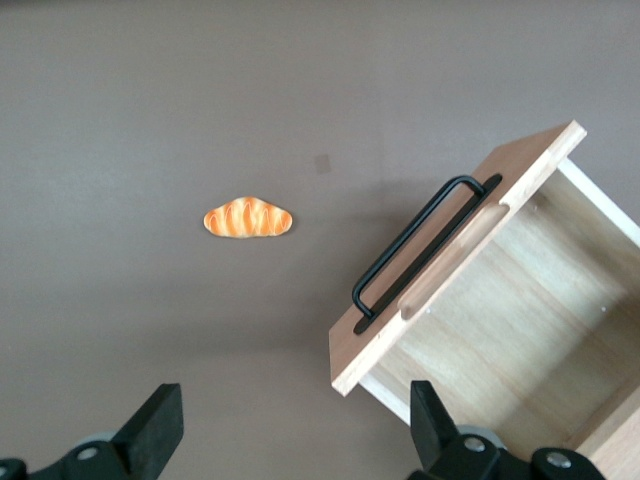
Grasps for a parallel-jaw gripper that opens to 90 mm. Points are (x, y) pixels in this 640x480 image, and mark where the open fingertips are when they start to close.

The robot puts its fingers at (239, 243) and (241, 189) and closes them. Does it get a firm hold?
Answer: Yes

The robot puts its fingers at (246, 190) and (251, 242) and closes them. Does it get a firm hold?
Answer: Yes

